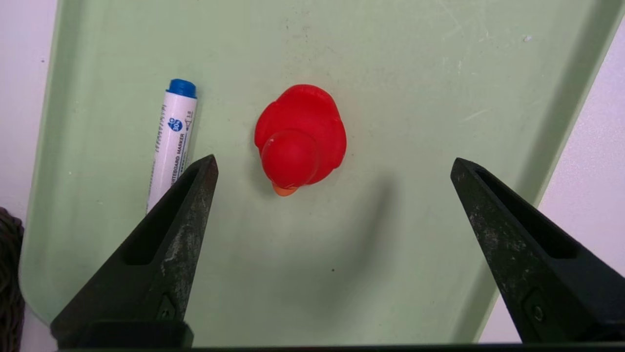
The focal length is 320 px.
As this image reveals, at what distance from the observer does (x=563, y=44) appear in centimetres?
15.5

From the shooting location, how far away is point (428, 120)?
0.544 feet

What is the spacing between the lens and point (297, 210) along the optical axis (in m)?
0.18

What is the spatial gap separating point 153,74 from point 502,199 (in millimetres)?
179

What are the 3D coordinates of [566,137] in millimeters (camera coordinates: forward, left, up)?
(156, -127, 20)

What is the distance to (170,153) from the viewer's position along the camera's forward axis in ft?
0.54

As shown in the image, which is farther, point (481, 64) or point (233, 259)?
point (233, 259)

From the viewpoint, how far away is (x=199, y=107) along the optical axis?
176 millimetres

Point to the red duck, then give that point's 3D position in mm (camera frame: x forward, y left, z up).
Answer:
[299, 140], at (139, 5, 17)

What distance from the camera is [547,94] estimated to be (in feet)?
0.52

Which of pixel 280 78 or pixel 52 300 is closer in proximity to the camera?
pixel 280 78

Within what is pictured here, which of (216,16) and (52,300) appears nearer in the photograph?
(216,16)

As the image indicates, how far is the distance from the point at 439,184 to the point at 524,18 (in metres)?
0.09

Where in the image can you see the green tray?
(390, 274)

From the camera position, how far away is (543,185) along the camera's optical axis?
0.527 feet

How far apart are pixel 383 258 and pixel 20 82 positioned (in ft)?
0.79

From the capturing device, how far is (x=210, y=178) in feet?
0.37

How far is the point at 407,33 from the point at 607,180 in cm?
12.9

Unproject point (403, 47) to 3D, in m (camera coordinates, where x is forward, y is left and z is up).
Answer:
(0.162, -0.047, 0.067)
